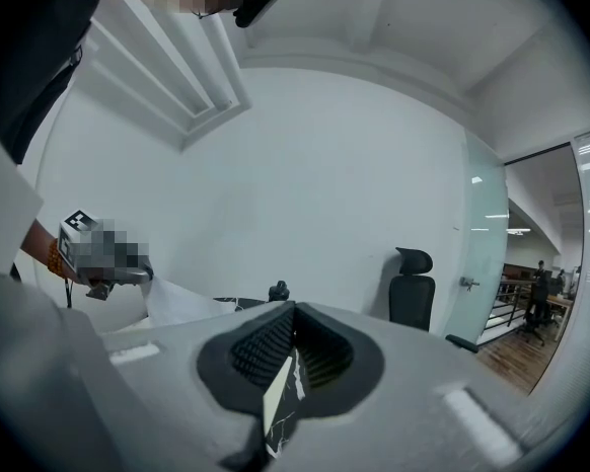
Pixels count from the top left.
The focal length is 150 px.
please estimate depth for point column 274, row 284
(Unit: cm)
Around 102.2cm.
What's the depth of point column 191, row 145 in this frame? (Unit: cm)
Around 98.9cm.
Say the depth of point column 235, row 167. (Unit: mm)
Around 986mm.
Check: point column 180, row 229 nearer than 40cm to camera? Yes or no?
No.
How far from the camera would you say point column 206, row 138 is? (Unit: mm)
Around 980mm.
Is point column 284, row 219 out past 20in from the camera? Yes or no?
Yes.
